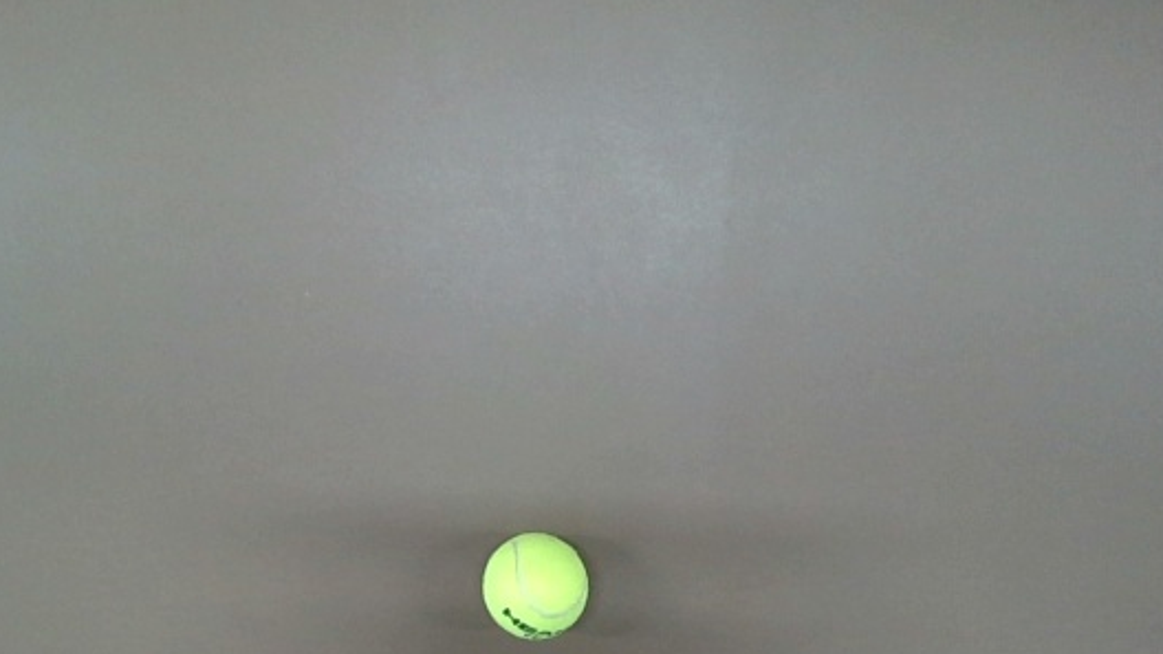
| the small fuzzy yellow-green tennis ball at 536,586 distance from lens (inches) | 19.9 |
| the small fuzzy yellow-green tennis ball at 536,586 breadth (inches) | 2.6 |
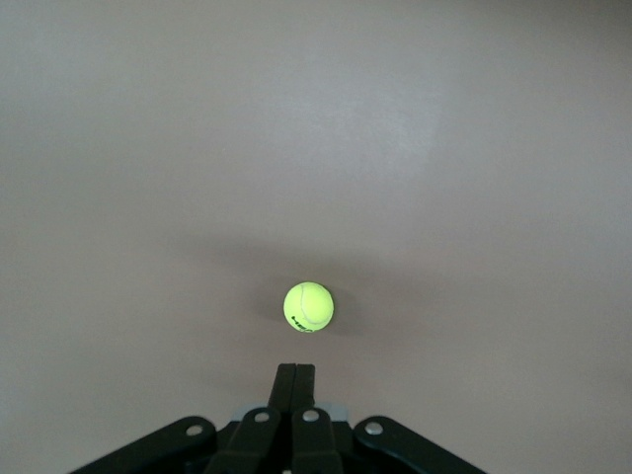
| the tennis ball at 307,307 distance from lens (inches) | 18.6 |
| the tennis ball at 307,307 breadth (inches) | 2.6 |
